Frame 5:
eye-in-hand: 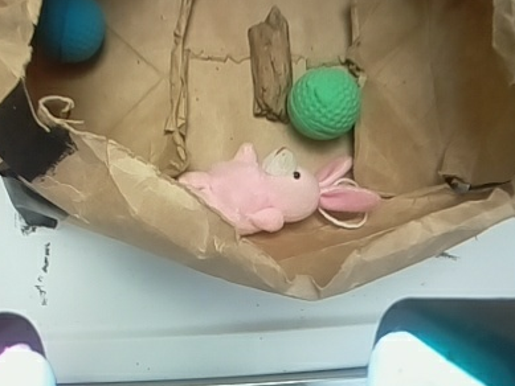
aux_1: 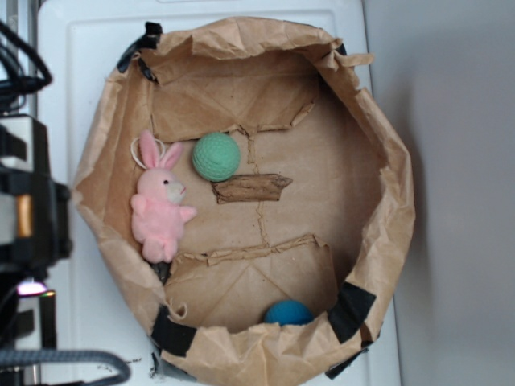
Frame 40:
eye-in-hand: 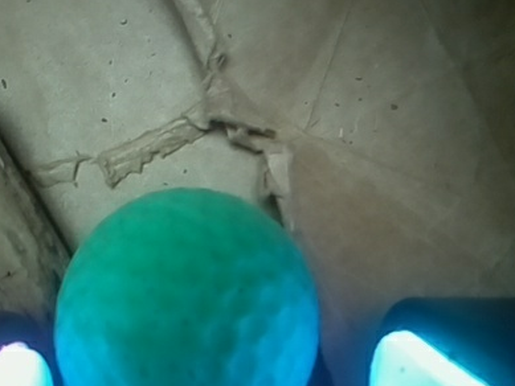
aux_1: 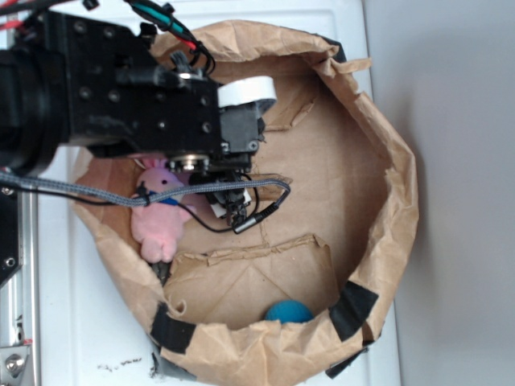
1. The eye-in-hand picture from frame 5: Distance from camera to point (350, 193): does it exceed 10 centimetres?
Yes
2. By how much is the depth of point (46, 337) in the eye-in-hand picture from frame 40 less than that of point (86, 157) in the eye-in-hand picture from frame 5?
6.4 centimetres
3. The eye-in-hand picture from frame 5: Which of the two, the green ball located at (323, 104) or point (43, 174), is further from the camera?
The green ball located at (323, 104)
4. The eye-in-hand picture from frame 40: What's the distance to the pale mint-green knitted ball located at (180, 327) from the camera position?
~5.3 centimetres
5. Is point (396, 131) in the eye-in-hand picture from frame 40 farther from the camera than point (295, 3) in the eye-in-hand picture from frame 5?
No
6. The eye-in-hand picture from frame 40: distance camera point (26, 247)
~6.8 centimetres
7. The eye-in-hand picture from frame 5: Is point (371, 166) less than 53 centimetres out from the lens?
Yes
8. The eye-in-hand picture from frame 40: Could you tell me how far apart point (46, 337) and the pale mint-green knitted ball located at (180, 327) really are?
~3.2 centimetres
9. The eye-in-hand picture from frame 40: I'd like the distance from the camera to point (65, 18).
~8.3 centimetres
